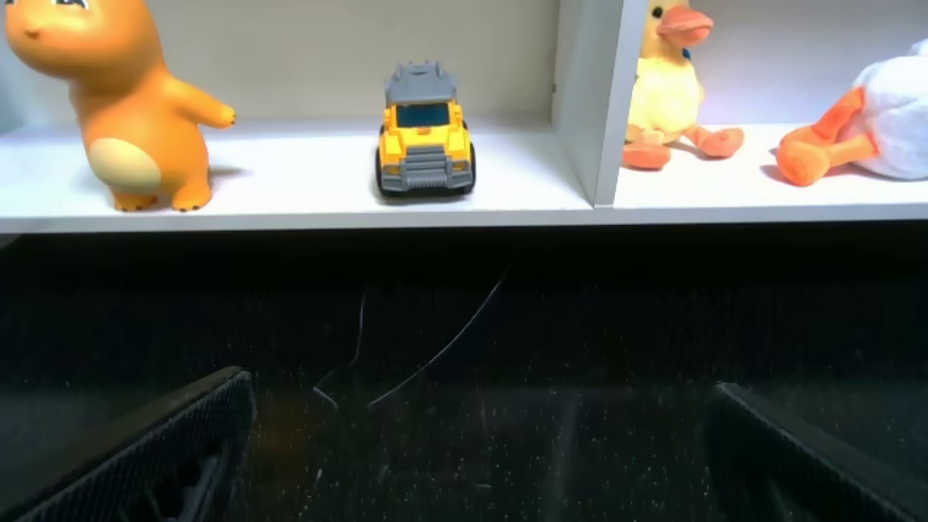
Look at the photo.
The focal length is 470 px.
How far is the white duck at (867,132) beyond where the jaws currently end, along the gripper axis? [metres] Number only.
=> 0.25
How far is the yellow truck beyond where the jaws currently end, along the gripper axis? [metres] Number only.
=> 0.21
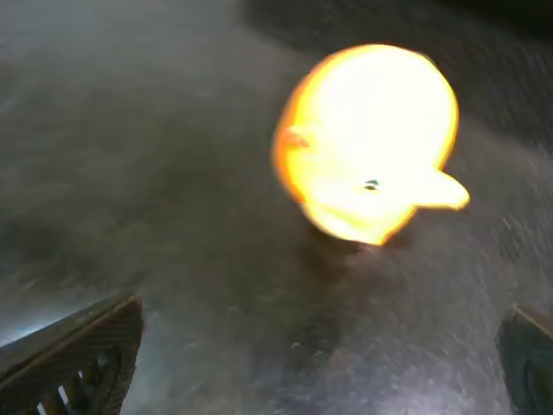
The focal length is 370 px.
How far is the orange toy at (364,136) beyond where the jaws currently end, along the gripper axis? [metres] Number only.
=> 0.07
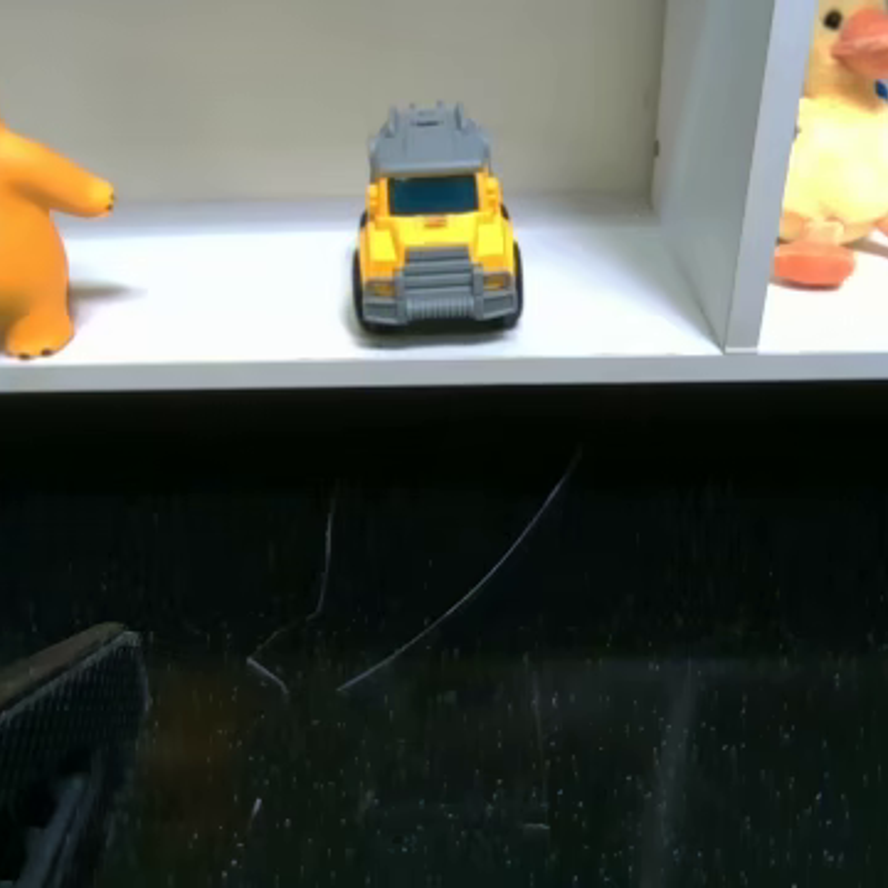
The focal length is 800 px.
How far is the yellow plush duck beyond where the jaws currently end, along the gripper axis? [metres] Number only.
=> 0.29
